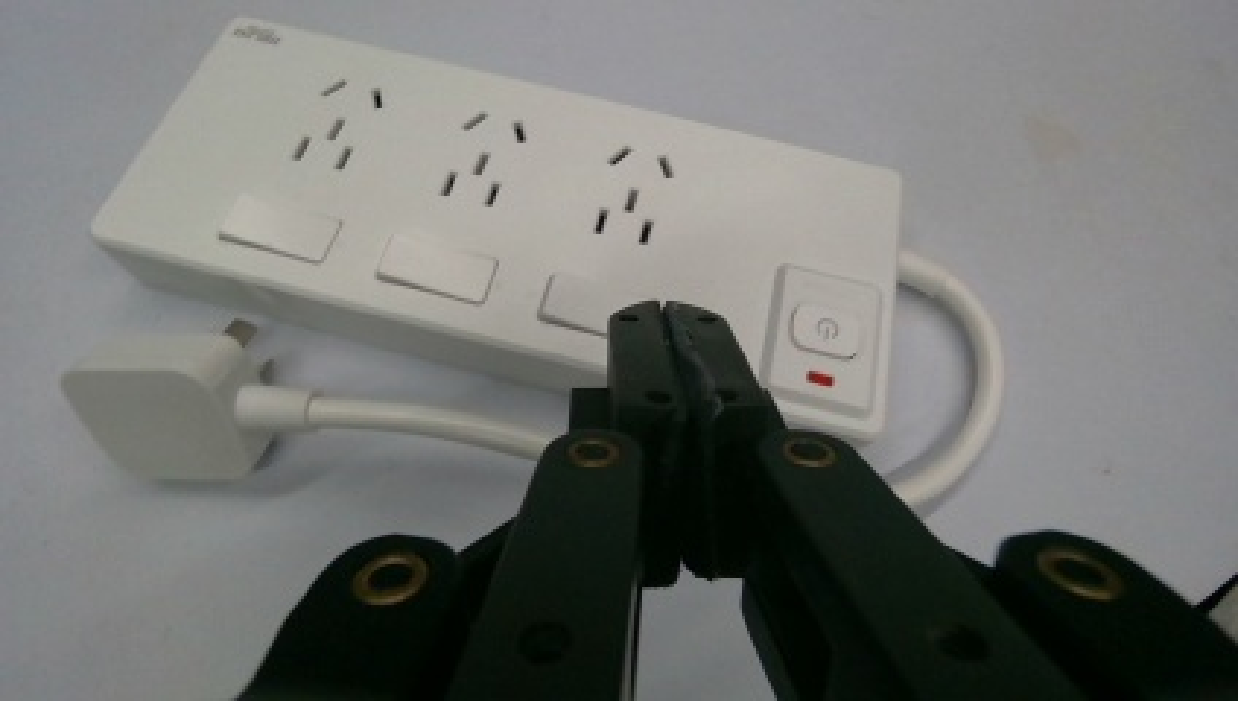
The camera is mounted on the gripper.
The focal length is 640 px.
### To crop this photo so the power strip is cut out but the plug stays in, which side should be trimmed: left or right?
right

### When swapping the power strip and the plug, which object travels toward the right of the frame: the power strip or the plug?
the plug

